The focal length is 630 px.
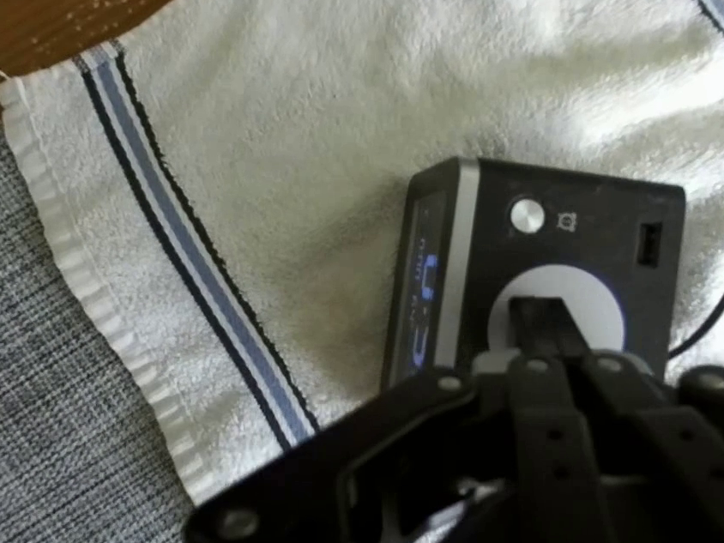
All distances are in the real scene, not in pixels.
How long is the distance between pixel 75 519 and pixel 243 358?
86 millimetres

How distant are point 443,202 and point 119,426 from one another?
0.501ft

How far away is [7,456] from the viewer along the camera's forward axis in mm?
252

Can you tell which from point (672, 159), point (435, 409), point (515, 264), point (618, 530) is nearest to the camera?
point (618, 530)

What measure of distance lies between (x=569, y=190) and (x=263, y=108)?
12.4cm

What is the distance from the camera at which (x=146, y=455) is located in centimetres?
24.9

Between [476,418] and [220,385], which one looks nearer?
[476,418]

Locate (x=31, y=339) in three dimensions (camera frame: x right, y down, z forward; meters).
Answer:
(-0.123, 0.025, 0.251)

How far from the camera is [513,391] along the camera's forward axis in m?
0.117

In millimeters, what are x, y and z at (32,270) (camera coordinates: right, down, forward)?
(-123, 0, 252)

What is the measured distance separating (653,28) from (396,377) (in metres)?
0.168

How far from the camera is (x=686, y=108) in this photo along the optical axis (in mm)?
235

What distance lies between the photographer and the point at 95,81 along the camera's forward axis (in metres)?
0.249

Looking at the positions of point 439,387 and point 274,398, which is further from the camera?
point 274,398

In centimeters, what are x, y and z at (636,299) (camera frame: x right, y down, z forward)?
(7.9, 0.8, 17.4)

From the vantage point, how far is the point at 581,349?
135mm

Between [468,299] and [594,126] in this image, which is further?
[594,126]

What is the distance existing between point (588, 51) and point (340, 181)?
0.109 m

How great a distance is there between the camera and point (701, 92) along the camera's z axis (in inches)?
9.26

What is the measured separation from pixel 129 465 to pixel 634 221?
0.661ft

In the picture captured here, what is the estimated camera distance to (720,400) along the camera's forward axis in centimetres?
10.9

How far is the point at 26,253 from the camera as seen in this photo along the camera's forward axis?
0.252 metres

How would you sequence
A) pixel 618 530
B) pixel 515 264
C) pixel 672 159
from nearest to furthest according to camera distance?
1. pixel 618 530
2. pixel 515 264
3. pixel 672 159
